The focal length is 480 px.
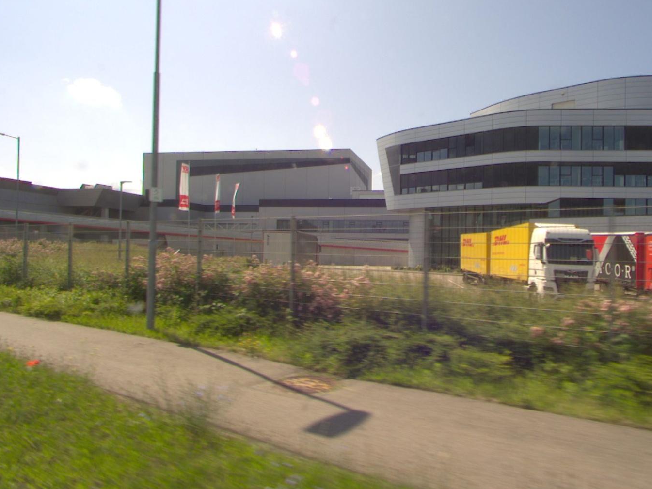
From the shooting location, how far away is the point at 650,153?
50.3 meters

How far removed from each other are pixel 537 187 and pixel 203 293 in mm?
51443

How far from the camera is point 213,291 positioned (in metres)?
9.63

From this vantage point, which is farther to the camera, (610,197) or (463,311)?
(610,197)

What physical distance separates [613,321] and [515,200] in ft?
172

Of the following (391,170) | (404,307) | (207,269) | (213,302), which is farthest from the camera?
(391,170)

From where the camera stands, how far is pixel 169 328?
28.7ft

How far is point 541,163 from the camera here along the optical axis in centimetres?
5277

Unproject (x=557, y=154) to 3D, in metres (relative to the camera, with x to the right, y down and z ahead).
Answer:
(26.72, -9.96, 52.22)

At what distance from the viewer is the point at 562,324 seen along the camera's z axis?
6.07 metres

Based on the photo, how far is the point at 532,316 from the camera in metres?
6.42

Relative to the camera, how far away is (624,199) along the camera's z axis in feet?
172

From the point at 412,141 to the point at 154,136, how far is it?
2291 inches

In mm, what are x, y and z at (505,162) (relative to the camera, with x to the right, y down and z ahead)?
(21341, -9424, 54405)

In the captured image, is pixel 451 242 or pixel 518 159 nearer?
pixel 451 242

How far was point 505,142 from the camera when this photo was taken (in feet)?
179

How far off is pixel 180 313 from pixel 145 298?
1.79m

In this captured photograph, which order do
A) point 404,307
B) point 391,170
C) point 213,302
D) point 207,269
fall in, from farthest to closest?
point 391,170, point 207,269, point 213,302, point 404,307

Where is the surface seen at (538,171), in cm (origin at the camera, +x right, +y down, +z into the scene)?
(2465, -811, 5287)

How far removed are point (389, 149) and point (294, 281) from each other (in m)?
62.0

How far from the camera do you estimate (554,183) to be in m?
52.4

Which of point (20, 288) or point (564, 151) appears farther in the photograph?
point (564, 151)

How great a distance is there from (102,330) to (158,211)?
2.24m
